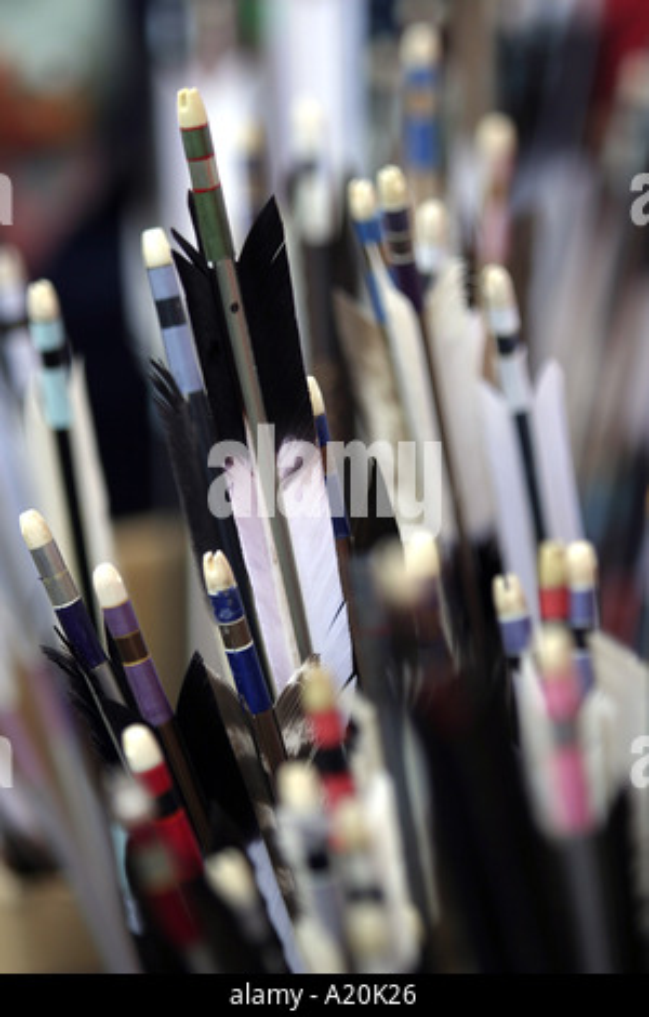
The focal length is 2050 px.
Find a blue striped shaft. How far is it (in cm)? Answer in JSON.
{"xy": [74, 615], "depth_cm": 57.0}
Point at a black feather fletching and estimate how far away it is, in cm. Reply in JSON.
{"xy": [275, 327], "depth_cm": 59.0}
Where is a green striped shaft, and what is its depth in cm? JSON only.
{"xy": [241, 342], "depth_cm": 58.9}
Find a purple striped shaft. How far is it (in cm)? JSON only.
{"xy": [139, 665], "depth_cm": 56.9}
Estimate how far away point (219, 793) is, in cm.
58.8
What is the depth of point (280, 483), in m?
0.606
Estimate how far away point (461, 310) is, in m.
0.693
